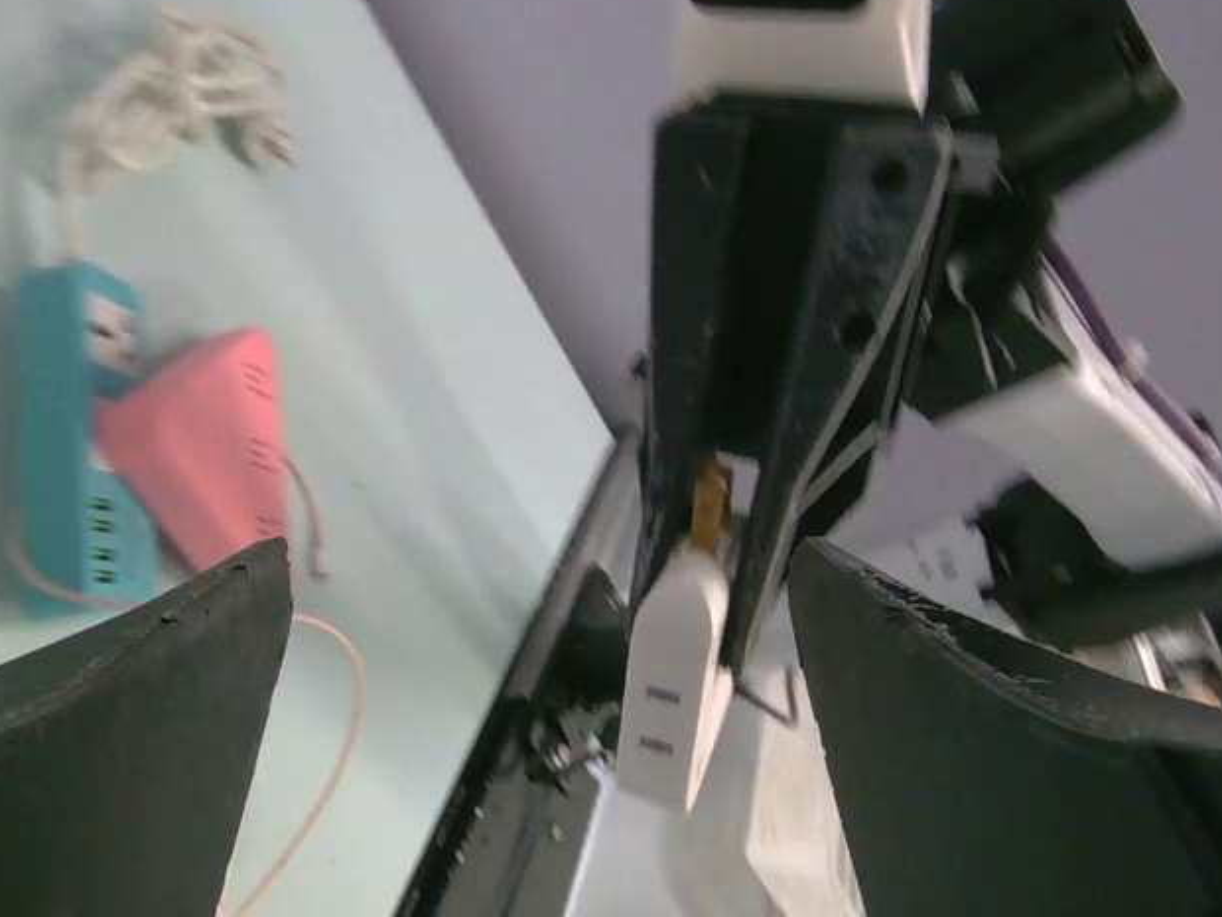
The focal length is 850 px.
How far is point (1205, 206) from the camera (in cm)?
65.8
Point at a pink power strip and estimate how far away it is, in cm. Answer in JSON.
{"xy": [194, 428], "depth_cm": 39.4}
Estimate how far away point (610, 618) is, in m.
0.746
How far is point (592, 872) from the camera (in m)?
0.659
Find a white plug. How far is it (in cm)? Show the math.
Pixel: (677, 699)
Opposite edges: (662, 802), (697, 552)
Span in the image = √((697 − 662)² + (802 − 552)²) = 252 px
Physical span ≈ 5.4 cm
Depth = focal length × physical span / span in the image = 850 × 5.4 / 252 = 18.2 cm
